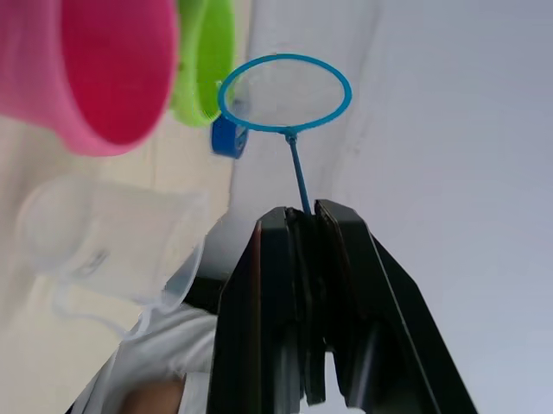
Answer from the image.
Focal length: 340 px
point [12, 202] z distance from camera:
22.8cm.
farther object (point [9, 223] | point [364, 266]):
Point [9, 223].
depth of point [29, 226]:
24.3cm.
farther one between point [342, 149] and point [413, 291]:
Point [342, 149].
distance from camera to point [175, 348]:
83.5cm.
